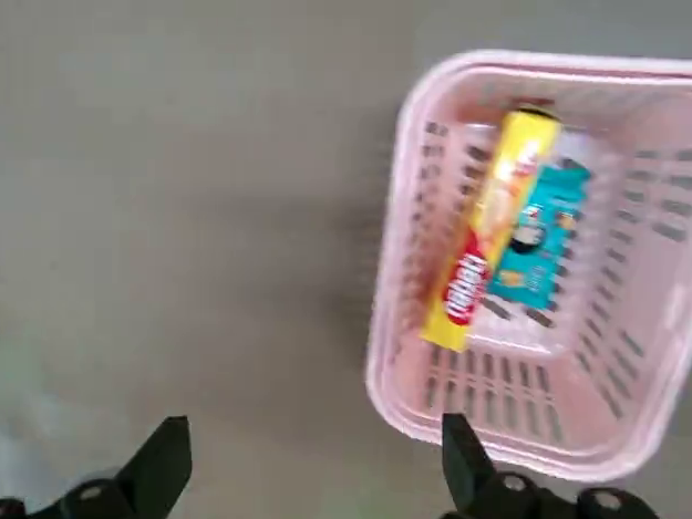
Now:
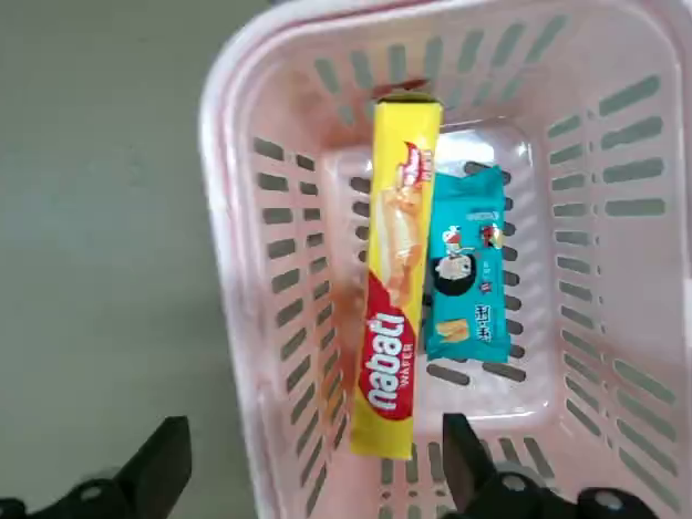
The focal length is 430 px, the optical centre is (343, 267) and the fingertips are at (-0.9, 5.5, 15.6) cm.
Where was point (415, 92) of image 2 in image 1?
[544, 109]
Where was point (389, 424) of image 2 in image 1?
[453, 325]
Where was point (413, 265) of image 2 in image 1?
[504, 229]
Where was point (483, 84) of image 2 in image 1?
[596, 111]
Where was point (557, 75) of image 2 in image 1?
[653, 121]
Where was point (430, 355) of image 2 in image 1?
[486, 290]
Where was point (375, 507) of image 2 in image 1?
[426, 375]
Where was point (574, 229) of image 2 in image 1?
[625, 231]
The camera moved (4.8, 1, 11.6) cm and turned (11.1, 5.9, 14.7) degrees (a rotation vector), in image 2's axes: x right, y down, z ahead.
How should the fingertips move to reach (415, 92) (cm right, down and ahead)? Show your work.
In image 1: (544, 109)
Lens distortion: small
Corrected for the turn = (544, 109) rotated by (-11.1, -5.9, -14.7) degrees = (451, 166)
Parallax in y = 166 - 92 = 74 px
Pixels from centre = 166 - 267 = -101 px
Depth = (focal length * move down - pixels from centre * move ahead) / parallax = (430 * 1 - (-101) * 11.6) / 74 = (430 - (-1171.6)) / 74 = 1601.6 / 74 = 21.6 cm
Right of the camera = (x - centre x) * depth / focal length = (415 - 343) * 21.6 / 430 = 3.6 cm
Down from the camera = (y - centre y) * depth / focal length = (92 - 267) * 21.6 / 430 = -8.8 cm
From the fingertips = (right, down, depth) - fingertips = (3.6, -8.8, 21.6) - (-0.9, 5.5, 15.6) = (4.5, -14.3, 6.0) cm
Between the fingers? no
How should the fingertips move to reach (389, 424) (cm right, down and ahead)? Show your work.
In image 1: (453, 325)
Lens distortion: small
Corrected for the turn = (453, 325) rotated by (-11.1, -5.9, -14.7) degrees = (433, 385)
Parallax in x = 433 - 389 = 44 px
Pixels from centre = 433 - 343 = 90 px
Depth = (focal length * move right - pixels from centre * move ahead) / parallax = (430 * 4.8 - 90 * 11.6) / 44 = (2064 - 1044) / 44 = 1020 / 44 = 23.2 cm
Right of the camera = (x - centre x) * depth / focal length = (389 - 343) * 23.2 / 430 = 2.5 cm
Down from the camera = (y - centre y) * depth / focal length = (424 - 267) * 23.2 / 430 = 8.5 cm
From the fingertips = (right, down, depth) - fingertips = (2.5, 8.5, 23.2) - (-0.9, 5.5, 15.6) = (3.4, 3.0, 7.6) cm
Between the fingers? no
